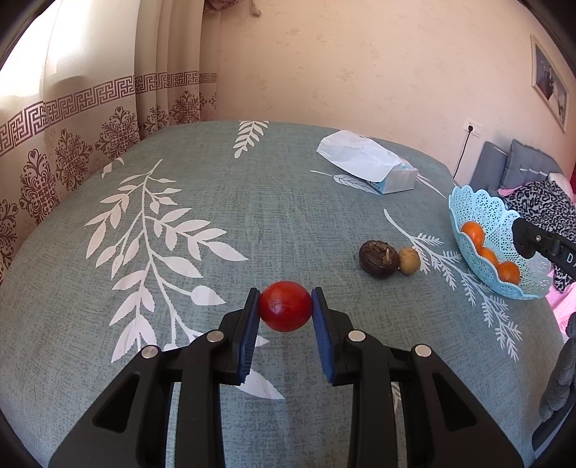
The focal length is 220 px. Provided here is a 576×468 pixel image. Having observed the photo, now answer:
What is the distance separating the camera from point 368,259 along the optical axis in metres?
0.192

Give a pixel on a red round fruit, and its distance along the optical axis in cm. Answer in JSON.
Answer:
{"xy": [284, 305], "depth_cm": 10.6}

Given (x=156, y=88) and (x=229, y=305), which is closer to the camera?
(x=229, y=305)

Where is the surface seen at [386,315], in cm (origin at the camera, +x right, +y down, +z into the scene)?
(8.5, 6.5, 16.5)

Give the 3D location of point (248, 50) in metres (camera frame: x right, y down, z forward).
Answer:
(-0.174, -0.882, 0.759)

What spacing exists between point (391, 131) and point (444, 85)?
1.584ft

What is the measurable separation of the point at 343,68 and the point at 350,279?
1081 mm

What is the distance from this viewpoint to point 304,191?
28.6 centimetres

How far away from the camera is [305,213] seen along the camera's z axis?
25.6cm

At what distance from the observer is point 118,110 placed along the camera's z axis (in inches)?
13.02

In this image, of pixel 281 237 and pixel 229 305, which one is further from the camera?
pixel 281 237

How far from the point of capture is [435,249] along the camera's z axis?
9.08 inches

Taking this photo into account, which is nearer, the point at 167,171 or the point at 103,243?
the point at 103,243

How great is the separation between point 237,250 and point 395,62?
1215mm

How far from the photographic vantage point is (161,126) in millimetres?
503

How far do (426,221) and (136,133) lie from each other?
0.632 meters

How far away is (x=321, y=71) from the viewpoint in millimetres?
830

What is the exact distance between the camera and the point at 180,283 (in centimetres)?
16.8
